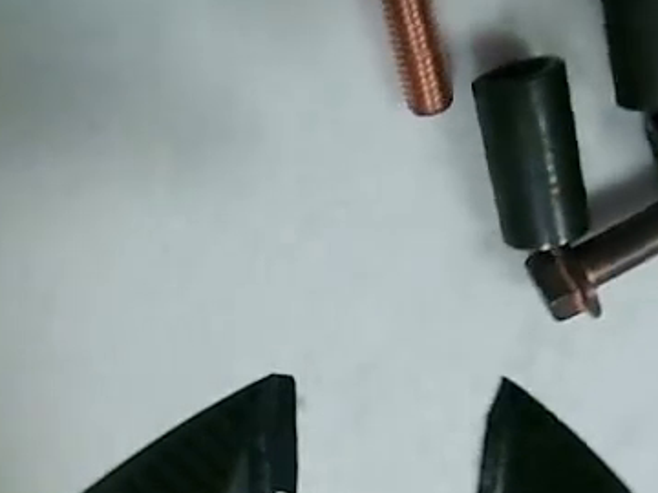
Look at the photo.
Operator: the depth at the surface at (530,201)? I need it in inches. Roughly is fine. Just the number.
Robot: 6
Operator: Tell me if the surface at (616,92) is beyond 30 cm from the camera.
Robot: no
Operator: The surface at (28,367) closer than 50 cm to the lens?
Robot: yes
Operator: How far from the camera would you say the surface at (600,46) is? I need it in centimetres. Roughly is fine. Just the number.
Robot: 16
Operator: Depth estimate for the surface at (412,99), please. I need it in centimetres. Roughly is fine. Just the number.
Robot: 16
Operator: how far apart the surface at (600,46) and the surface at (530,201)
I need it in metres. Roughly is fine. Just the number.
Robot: 0.03
